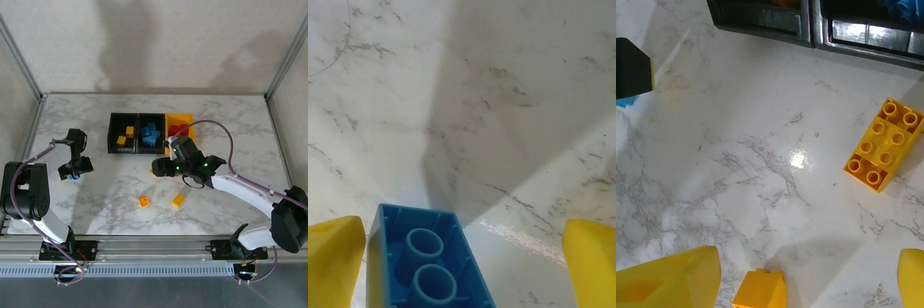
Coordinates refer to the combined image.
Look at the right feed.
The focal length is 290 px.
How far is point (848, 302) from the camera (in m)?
0.214
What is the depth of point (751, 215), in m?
0.264
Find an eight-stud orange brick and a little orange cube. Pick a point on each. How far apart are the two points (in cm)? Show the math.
Eight-stud orange brick: at (884, 143), depth ≈ 20.6 cm
Little orange cube: at (759, 297), depth ≈ 21.6 cm
Offset across the image ≈ 14.7 cm
Depth offset = 21.6 - 20.6 = 1.0 cm
Straight-line distance = sqrt(offset across the image^2 + depth offset^2) = sqrt(14.7^2 + 1.0^2) = 14.7 cm
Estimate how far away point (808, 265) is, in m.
0.232
